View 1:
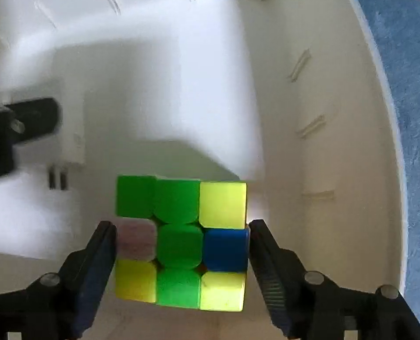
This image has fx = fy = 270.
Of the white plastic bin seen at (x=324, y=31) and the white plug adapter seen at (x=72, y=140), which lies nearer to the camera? the white plastic bin
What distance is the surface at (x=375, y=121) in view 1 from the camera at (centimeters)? 7.9 cm
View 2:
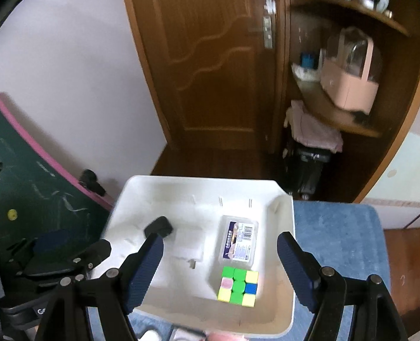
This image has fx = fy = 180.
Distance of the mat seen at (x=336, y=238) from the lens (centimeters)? 28.0 cm
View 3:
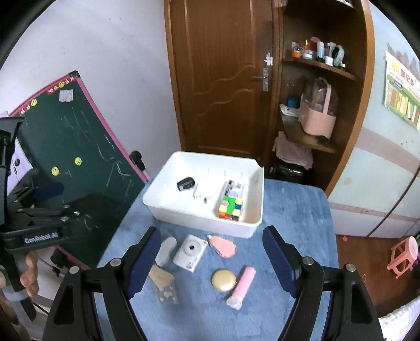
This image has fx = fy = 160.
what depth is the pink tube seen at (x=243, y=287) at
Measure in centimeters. 29.6 cm
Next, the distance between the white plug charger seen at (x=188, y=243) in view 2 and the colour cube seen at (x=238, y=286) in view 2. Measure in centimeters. 12.0 cm
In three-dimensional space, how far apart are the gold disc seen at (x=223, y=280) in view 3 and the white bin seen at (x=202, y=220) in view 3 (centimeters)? 15.0 cm
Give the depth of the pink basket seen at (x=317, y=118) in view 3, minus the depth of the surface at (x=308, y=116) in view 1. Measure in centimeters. 52.0 cm
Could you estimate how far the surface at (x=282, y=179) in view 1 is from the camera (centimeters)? 15.4 cm
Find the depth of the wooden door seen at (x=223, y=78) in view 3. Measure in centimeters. 107.1 cm
